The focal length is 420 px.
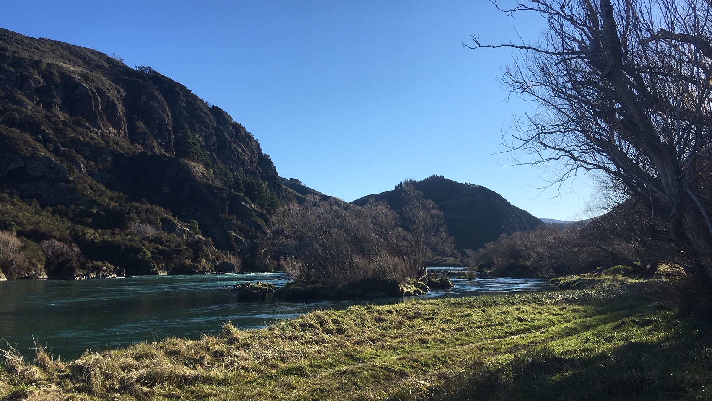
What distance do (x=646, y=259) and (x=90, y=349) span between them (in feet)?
60.1

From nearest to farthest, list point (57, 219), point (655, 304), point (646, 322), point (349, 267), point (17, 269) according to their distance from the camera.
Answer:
1. point (646, 322)
2. point (655, 304)
3. point (349, 267)
4. point (17, 269)
5. point (57, 219)

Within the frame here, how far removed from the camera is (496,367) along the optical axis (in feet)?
30.8

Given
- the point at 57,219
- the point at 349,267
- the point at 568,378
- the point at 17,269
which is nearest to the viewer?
the point at 568,378

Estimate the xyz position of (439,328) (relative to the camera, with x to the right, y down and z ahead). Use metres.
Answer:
(3.38, 5.17, 16.86)

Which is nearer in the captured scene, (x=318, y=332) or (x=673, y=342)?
(x=673, y=342)

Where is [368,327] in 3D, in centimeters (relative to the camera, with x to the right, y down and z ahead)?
(51, 506, 1666)

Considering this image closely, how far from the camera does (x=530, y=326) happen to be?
56.9 ft

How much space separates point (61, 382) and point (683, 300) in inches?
670

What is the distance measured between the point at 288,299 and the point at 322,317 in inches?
864

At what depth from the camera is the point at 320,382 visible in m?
10.4

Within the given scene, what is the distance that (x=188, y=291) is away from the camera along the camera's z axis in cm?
4434

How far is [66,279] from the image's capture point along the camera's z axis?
207ft

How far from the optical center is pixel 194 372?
10586 millimetres

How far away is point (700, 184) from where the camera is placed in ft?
34.1

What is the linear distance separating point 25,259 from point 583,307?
235 feet

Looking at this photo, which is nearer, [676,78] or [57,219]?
[676,78]

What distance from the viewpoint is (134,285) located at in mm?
52250

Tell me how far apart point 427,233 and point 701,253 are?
148 ft

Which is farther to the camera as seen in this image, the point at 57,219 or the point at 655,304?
the point at 57,219

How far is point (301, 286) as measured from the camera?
139ft

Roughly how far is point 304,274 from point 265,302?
1541cm

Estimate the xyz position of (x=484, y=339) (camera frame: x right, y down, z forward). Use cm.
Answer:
(478, 518, 1555)
